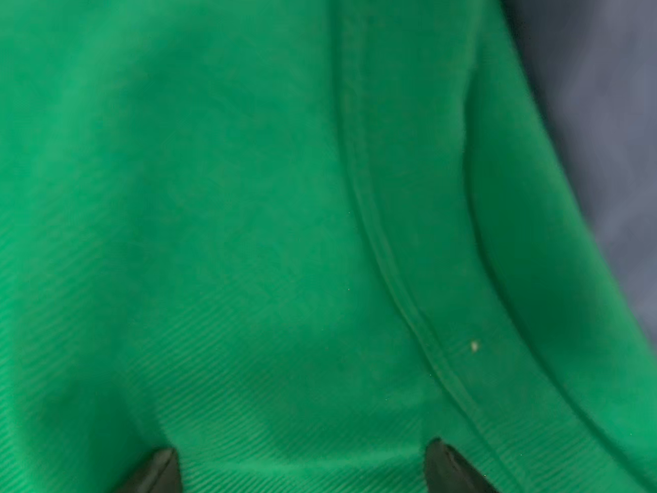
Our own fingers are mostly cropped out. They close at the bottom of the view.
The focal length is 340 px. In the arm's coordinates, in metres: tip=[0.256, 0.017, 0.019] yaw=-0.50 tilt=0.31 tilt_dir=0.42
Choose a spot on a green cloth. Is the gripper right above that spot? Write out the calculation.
Green cloth: at (199, 217)
Spot straight below the gripper: (291, 471)
Offset right in the picture ~ -0.021 m
Offset up in the picture ~ 0.066 m
Picture right, in the arm's axes = (cos(yaw), sin(yaw)) = (cos(-0.50), sin(-0.50)) = (0.878, -0.479)
Picture up, in the arm's axes = (-sin(yaw), cos(yaw)) = (0.479, 0.878)
Move = offset right * picture right + offset up * picture up = -0.021 * (0.878, -0.479) + 0.066 * (0.479, 0.878) = (0.013, 0.068) m
Goal = tip + move = (0.256, 0.017) + (0.013, 0.068) = (0.269, 0.085) m
Length of the move = sqrt(0.013**2 + 0.068**2) = 0.069 m
Lined up (within 0.02 m)? 0.069 >= 0.02, so no
